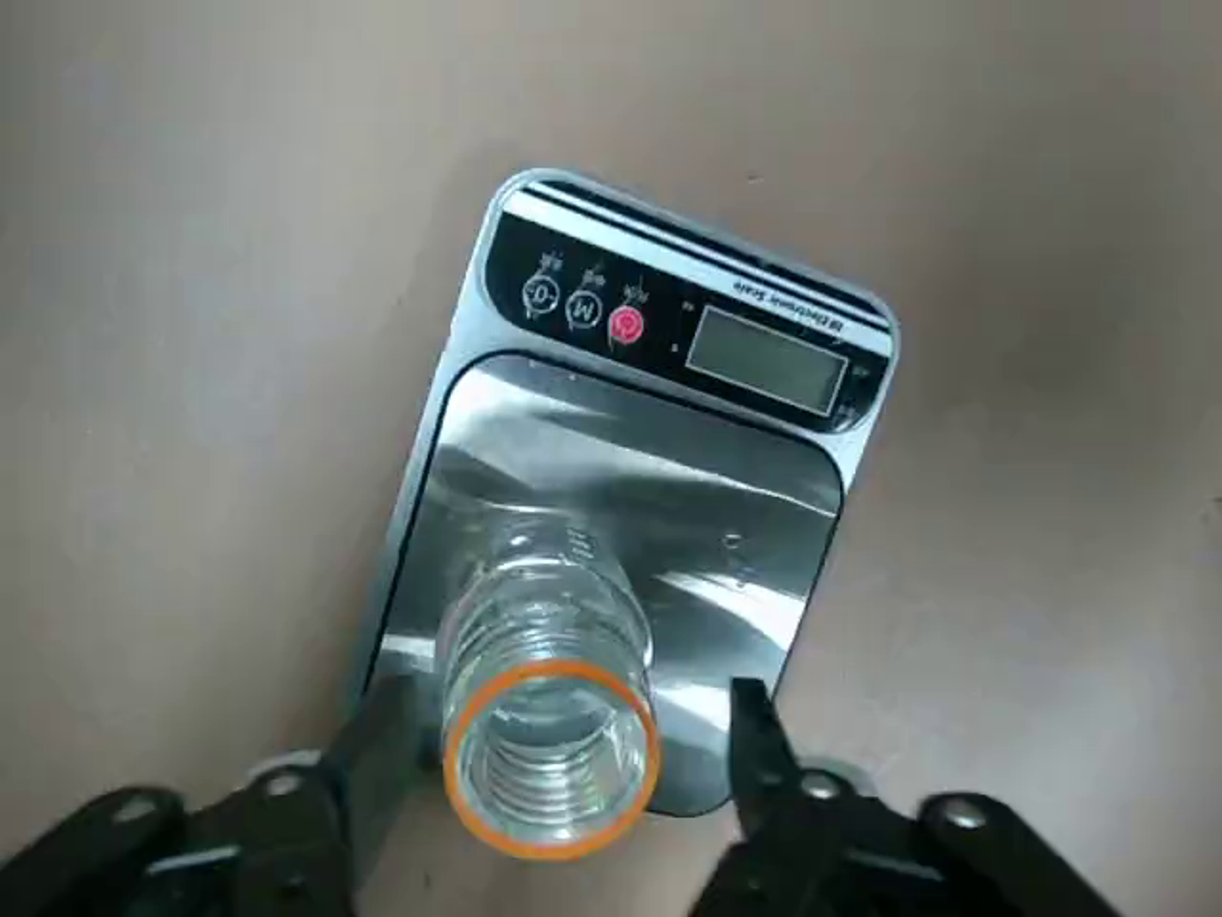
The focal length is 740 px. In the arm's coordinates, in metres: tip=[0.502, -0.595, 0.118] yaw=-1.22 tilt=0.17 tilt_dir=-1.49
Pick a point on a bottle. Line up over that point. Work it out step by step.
Bottle: at (550, 698)
Going straight down, the gripper lands at: (574, 704)
Gap right in the image ≈ -0.005 m
Gap up in the image ≈ 0.001 m
Image right, in the arm's axes = (cos(yaw), sin(yaw)) = (cos(-1.22), sin(-1.22)) = (0.344, -0.939)
Image up, in the arm's axes = (-sin(yaw), cos(yaw)) = (0.939, 0.344)
Move = gap right × image right + gap up × image up = -0.005 × (0.344, -0.939) + 0.001 × (0.939, 0.344) = (-0.001, 0.005) m
Target = tip + move = (0.502, -0.595) + (-0.001, 0.005) = (0.501, -0.590) m
Distance to move = √((-0.001)² + 0.005²) = 0.005 m
Lined up before the move (within 0.02 m)? 0.005 < 0.02, so yes
